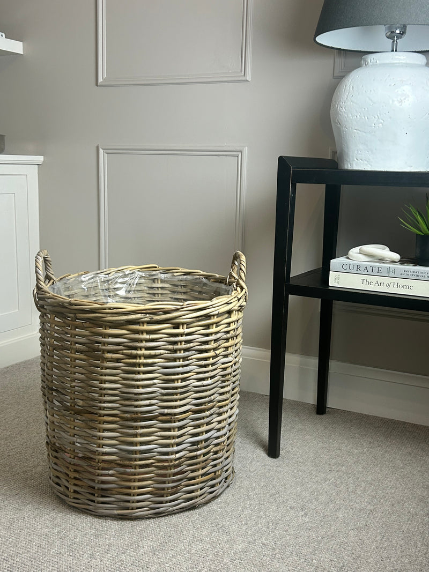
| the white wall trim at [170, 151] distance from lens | 2.73 meters |
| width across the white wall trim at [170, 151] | 0.44 meters |
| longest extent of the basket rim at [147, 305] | 0.44 meters |
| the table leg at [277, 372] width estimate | 0.03 meters |
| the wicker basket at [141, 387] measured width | 0.53 meters |
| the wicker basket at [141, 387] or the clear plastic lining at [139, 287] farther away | the clear plastic lining |
